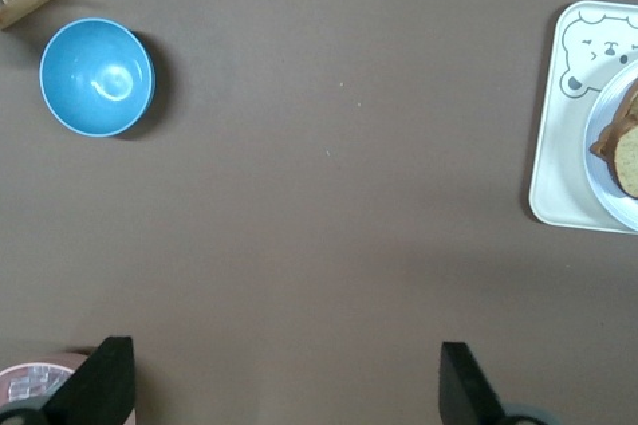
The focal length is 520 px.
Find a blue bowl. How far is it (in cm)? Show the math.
Position in the image: (95, 66)
Opposite edges: (97, 19), (97, 136)
Span in the image = 136 - 19 = 117 px
Real span: about 13.5 cm
Distance = focal length * real span / span in the image = 520 * 13.5 / 117 = 60.0 cm
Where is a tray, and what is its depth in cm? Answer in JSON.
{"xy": [599, 36], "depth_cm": 60.9}
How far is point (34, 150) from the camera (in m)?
0.66
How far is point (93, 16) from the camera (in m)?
0.64
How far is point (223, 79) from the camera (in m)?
0.64
